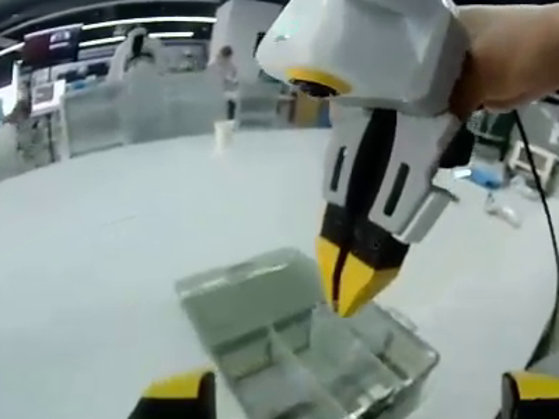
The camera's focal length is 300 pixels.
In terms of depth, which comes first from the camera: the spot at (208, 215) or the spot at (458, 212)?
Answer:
spot at (208, 215)
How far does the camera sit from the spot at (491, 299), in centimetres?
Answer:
33.7
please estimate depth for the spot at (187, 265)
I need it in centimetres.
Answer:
39.5
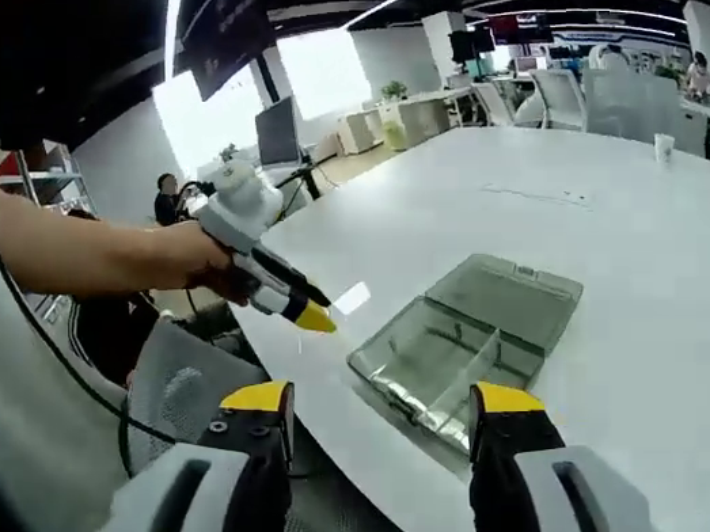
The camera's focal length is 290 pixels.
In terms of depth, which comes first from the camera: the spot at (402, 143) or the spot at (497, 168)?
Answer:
spot at (497, 168)
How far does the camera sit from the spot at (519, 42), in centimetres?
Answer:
173.7
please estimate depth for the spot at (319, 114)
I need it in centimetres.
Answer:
431.4
